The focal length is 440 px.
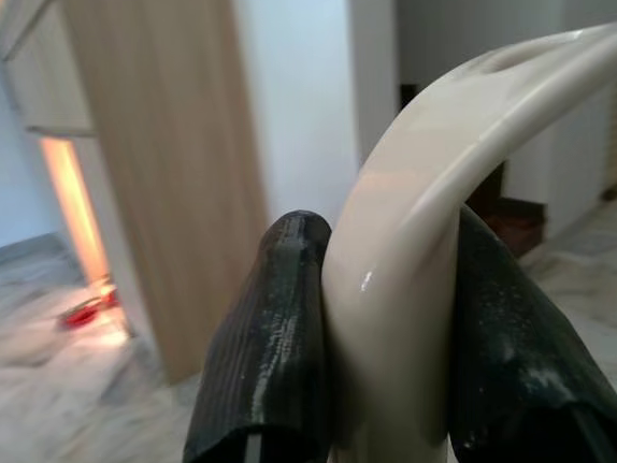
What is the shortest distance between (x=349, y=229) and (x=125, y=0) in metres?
1.120

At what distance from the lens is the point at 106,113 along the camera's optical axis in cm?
98.9

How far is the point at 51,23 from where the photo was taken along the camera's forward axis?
3.333ft

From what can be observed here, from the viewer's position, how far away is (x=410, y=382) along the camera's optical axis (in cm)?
6.2

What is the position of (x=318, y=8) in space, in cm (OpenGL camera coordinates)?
(2.3, 49.3, -95.1)

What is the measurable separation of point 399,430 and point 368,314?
0.065ft

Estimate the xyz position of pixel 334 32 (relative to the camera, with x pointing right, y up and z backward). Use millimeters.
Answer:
(58, 437, -947)

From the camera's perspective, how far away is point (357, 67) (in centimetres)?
93.7

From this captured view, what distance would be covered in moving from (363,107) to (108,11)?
1.983 feet

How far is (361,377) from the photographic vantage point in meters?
0.062

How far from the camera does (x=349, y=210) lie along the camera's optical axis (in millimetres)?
68

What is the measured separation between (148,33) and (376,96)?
0.550 m

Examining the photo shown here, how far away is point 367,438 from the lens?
6.6 centimetres

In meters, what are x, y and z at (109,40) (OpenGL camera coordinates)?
(-0.445, 0.428, -0.962)

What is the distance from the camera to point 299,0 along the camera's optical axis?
38.51 inches

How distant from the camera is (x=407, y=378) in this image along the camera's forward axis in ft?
0.201

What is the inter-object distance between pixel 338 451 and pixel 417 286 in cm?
3.2
